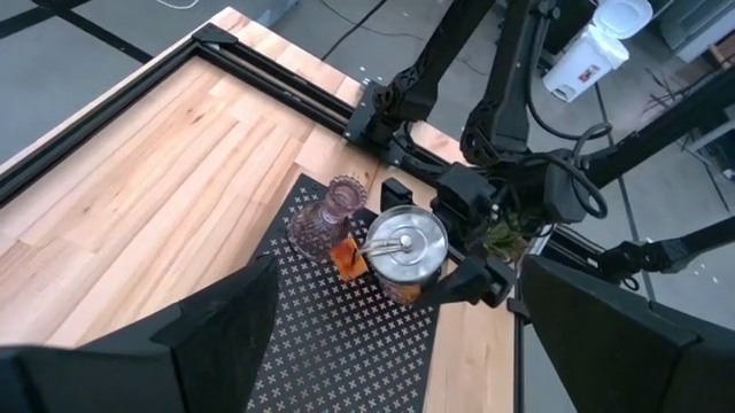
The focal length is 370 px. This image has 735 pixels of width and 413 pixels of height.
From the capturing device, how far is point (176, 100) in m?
0.608

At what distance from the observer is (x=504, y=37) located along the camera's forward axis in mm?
449

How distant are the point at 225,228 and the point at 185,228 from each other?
0.051 metres

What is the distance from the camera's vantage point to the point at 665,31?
191.89 inches

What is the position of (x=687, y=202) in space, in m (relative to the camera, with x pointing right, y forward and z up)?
(2.839, 3.294, 0.068)

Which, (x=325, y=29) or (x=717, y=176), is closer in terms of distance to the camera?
(x=325, y=29)

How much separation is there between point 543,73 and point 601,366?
3.958m

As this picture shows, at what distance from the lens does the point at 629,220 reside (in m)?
2.651

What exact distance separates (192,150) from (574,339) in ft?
1.947

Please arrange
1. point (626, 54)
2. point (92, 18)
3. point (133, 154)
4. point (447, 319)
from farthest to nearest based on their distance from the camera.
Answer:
1. point (626, 54)
2. point (92, 18)
3. point (447, 319)
4. point (133, 154)

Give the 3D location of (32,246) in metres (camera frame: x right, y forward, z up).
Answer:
(-0.377, 0.411, -0.040)

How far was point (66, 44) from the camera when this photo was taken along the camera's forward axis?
1559 millimetres

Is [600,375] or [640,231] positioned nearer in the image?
[600,375]

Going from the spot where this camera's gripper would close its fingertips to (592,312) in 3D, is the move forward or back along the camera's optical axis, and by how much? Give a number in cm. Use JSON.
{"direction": "back", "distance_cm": 3.2}

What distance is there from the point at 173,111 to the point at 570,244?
83.6 centimetres

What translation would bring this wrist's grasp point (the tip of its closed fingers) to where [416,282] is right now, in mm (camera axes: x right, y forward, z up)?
(32, 229, -47)

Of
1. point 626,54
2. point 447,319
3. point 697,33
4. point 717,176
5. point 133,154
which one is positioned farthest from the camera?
point 697,33

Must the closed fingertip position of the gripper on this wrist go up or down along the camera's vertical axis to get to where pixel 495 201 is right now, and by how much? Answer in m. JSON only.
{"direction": "up", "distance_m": 0.029}

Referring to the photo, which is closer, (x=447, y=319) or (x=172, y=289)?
(x=172, y=289)

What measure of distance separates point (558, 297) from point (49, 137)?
23.86 inches

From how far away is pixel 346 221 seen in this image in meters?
0.412

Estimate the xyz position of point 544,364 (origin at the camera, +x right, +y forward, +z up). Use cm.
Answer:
(30.1, 63.6, -26.6)

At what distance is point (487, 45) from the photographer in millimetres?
3400

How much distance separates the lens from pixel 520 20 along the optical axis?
432mm

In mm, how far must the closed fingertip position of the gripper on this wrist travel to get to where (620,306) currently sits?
54

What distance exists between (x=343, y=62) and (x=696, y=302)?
9.728ft

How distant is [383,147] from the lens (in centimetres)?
72.5
